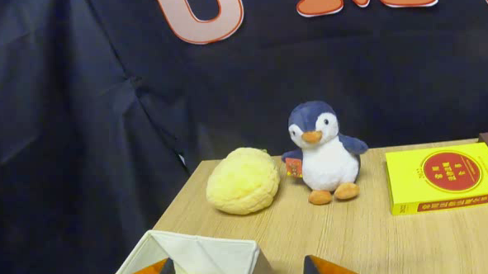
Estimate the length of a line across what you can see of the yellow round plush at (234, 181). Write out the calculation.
Real size ≈ 14.3 cm
Endpoints: (208, 181), (278, 181)
Size in pixels = 278 − 208 = 70 px
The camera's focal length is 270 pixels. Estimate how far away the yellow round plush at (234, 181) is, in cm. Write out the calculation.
Depth = focal length × real size ÷ size in pixels = 270 × 14.3 ÷ 70 = 55.2 cm
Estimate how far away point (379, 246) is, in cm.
38.7
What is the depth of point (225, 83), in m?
0.85
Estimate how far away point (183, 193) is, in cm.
72.7
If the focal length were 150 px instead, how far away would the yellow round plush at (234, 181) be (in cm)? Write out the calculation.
Depth = focal length × real size ÷ size in pixels = 150 × 14.3 ÷ 70 = 30.6 cm
